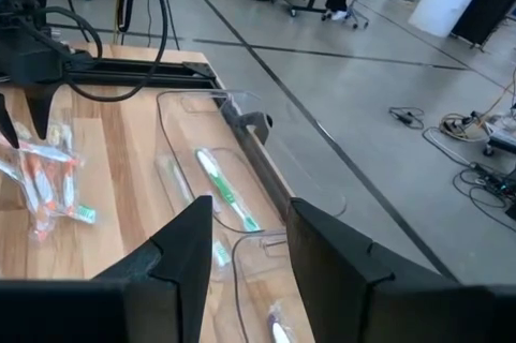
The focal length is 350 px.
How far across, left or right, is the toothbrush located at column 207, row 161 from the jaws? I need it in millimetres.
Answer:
27 mm left.
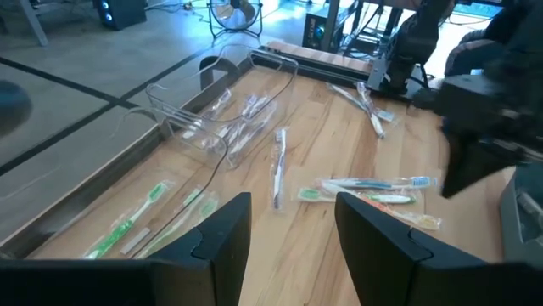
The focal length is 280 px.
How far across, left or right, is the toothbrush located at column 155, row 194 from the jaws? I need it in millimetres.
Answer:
180 mm left.
